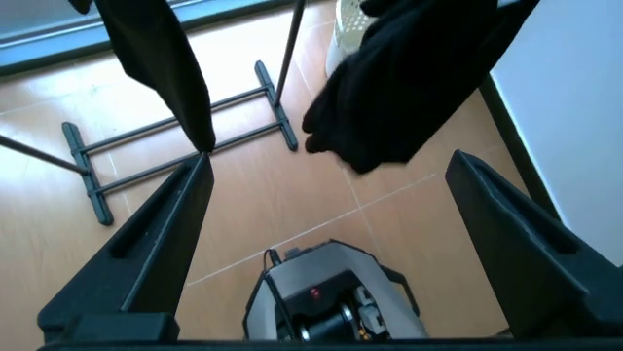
Input: Tell me how far it is between the surface at 387,231 and the surface at 582,15.
[A] 150.7 cm
[B] 100.6 cm
Output: [B] 100.6 cm
Input: At what distance from the camera does the surface at 589,91 appear?
[A] 63.1 cm
[B] 113.6 cm
Output: [B] 113.6 cm
Input: Given the surface at 58,235 and the surface at 458,327, return the one farther from the camera.
[A] the surface at 458,327
[B] the surface at 58,235
Output: [A] the surface at 458,327
Input: Can you tell me which is farther away, the surface at 437,251 or the surface at 582,15?
[A] the surface at 582,15
[B] the surface at 437,251
Output: [B] the surface at 437,251
Input: the depth at the surface at 387,231?
[A] 133.2 cm
[B] 83.6 cm
Output: [A] 133.2 cm
Input: Depth to the surface at 58,131, please.
[A] 77.0 cm
[B] 116.7 cm
Output: [B] 116.7 cm
Input: Determine the distance from the surface at 437,251 to the surface at 58,235.
[A] 264.1 cm
[B] 477.9 cm
[C] 146.0 cm
[D] 80.7 cm
Output: [C] 146.0 cm
Input: Determine the distance from the surface at 589,91 to the surface at 458,327.
[A] 47.0 cm
[B] 102.9 cm
[C] 225.6 cm
Output: [B] 102.9 cm
